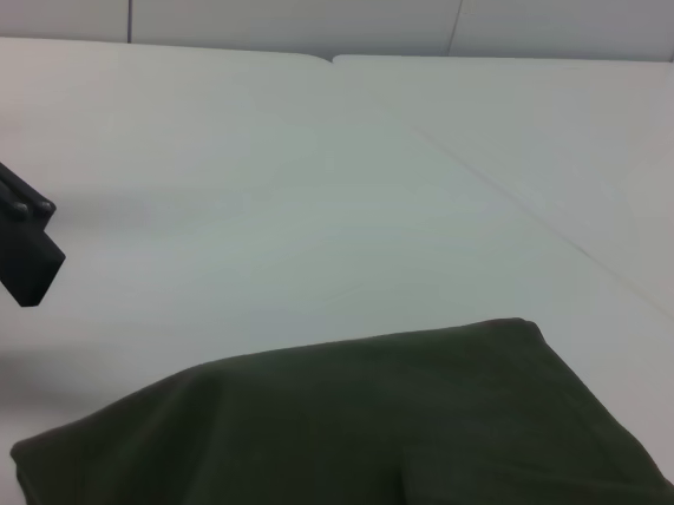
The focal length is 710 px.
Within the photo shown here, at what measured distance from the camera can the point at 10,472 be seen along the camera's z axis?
0.258m

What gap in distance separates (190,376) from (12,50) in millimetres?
510

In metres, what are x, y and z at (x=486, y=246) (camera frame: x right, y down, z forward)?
(0.099, -0.004, 0.473)

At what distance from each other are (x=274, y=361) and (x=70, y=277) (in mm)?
153

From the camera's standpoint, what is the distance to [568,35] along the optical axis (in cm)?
96.5

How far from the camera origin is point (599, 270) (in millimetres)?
469

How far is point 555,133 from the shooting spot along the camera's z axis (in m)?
0.704

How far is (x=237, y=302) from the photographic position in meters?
0.369

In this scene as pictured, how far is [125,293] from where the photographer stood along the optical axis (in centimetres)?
35.9

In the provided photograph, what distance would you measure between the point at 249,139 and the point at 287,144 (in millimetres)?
30

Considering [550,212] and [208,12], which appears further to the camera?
[208,12]

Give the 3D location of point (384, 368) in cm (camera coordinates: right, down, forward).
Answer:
(1.8, 4.6, 27.9)

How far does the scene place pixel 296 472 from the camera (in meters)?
0.226

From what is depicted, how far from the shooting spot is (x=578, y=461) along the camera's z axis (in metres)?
0.267

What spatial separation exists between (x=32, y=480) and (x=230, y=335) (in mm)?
119

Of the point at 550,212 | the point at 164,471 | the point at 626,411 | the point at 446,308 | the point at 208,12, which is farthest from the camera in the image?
the point at 208,12

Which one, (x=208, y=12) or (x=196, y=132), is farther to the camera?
(x=208, y=12)
